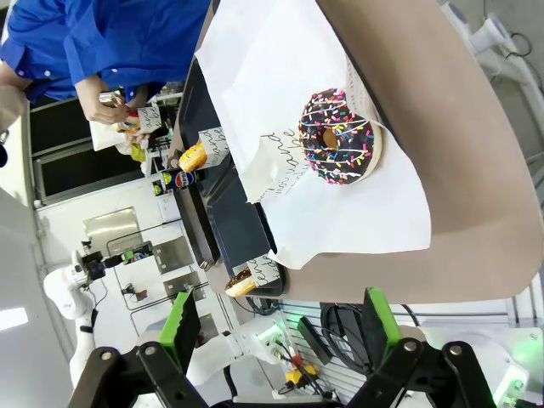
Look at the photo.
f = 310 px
Can you estimate how far point 118,189 is from the sprinkled donut at 338,137 (cm)? Leave out the unit. 354.4
Point 174,263 or the sprinkled donut at 338,137, farther from camera? point 174,263
What is the distance between the camera and point 518,364 (cm)? Leave out the unit. 28.7
Identify the one closer to the camera: point 519,208 or point 67,296. point 519,208
